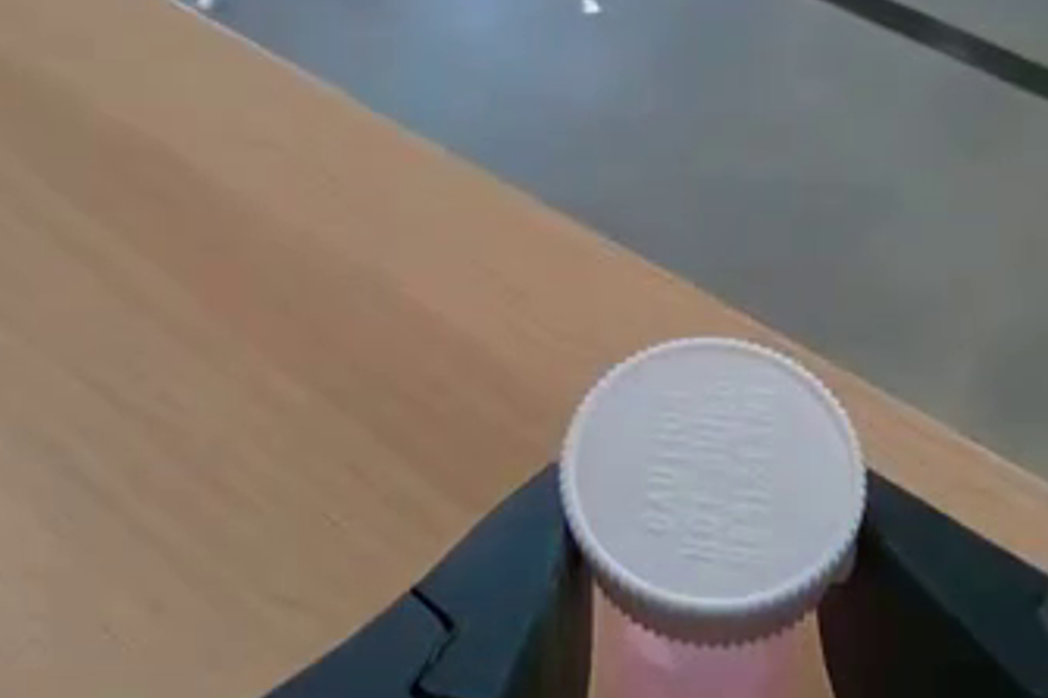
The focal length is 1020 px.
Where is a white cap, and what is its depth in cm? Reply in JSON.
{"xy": [714, 483], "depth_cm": 8.5}
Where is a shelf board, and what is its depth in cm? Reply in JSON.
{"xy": [7, 327], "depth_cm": 17.7}
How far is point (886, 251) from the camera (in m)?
1.440
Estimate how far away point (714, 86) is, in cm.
160.8
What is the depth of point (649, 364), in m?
0.091
